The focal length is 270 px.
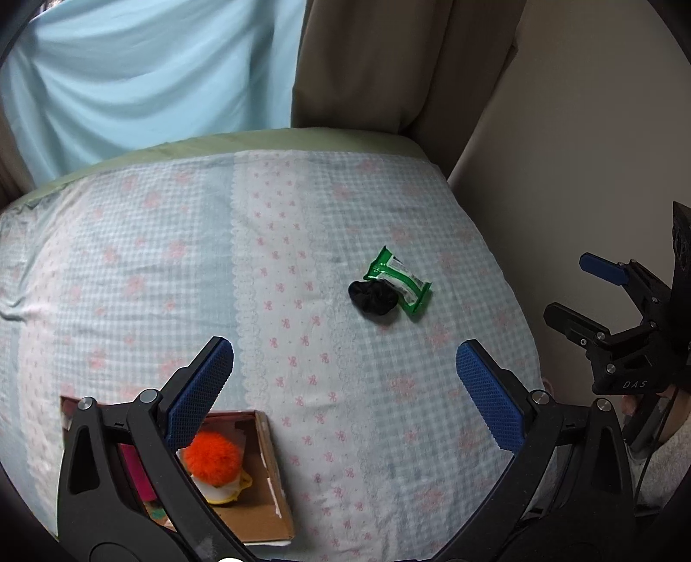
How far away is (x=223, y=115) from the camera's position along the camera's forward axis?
761 millimetres

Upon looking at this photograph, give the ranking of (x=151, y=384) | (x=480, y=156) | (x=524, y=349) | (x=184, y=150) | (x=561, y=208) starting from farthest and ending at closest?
(x=480, y=156) > (x=184, y=150) > (x=561, y=208) > (x=524, y=349) > (x=151, y=384)

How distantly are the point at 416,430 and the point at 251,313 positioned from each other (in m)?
0.315

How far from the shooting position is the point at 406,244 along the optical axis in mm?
520

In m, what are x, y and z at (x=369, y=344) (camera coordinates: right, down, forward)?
(0.036, 0.125, 0.405)

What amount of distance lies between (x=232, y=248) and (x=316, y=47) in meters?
0.521

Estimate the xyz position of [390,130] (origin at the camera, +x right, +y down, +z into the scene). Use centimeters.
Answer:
(13.6, -41.5, 74.7)

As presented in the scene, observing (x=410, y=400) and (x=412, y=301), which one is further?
(x=412, y=301)

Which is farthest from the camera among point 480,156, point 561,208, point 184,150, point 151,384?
point 480,156

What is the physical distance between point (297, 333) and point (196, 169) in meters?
0.446

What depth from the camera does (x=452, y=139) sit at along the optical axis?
755 millimetres

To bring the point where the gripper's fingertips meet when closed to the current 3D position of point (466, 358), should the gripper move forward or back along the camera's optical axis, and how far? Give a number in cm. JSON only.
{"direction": "back", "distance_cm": 2.9}

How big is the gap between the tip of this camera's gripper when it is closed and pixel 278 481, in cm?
22.6

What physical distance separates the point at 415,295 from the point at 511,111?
24.02 inches

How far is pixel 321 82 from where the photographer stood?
58.6 centimetres

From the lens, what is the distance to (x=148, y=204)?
1.489 feet

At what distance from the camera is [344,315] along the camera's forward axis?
424mm

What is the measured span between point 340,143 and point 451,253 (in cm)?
40.3

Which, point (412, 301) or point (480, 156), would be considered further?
point (480, 156)

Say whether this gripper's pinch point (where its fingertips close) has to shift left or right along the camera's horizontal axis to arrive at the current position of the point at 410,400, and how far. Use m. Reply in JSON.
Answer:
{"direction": "right", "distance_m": 0.099}

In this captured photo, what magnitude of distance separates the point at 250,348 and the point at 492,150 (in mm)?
804

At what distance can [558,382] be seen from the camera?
1.594ft

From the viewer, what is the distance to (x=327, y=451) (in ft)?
1.008

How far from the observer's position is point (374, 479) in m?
0.290

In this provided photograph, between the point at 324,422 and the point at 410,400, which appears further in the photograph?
the point at 410,400

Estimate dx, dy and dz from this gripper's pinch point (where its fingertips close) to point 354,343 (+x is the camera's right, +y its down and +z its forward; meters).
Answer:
(0.013, 0.087, 0.272)

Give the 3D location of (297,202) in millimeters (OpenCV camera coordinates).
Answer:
(-98, -125, 525)
